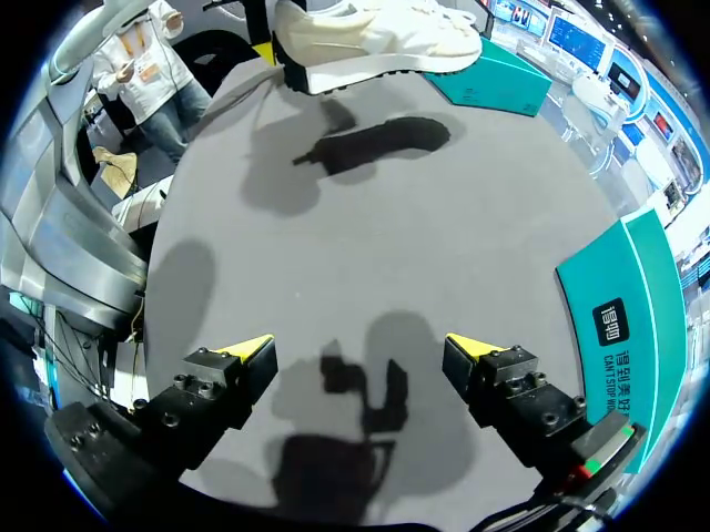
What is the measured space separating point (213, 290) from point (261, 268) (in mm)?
72

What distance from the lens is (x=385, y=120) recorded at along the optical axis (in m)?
0.387

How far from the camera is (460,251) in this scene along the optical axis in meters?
0.273

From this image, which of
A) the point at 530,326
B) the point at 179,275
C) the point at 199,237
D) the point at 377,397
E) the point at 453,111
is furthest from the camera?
the point at 453,111

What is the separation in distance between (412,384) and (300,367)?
0.116m

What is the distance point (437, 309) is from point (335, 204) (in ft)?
0.597

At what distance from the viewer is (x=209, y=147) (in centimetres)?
37.3

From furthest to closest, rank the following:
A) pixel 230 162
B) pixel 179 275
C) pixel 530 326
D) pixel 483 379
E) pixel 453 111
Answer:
pixel 453 111, pixel 230 162, pixel 179 275, pixel 530 326, pixel 483 379

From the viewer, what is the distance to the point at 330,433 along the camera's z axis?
0.187m

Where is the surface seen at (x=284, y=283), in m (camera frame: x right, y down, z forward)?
(-0.086, 0.032, 0.258)

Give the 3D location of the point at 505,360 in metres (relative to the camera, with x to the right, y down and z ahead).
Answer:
(0.053, 0.038, 0.067)

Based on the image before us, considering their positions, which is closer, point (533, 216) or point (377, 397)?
point (377, 397)

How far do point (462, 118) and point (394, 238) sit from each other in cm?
34.6

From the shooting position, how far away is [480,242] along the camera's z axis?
0.912 feet

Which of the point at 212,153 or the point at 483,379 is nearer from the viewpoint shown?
the point at 483,379

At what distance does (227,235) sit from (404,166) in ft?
0.894

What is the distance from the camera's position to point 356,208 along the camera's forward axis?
299mm

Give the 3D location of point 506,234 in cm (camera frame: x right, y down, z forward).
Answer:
(20.5, -2.9, 28.3)

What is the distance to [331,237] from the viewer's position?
281mm

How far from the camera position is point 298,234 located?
28.4 cm

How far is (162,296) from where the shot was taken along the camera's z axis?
24.5cm

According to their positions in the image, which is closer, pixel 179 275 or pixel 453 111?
pixel 179 275

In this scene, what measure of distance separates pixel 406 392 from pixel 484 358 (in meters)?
0.165
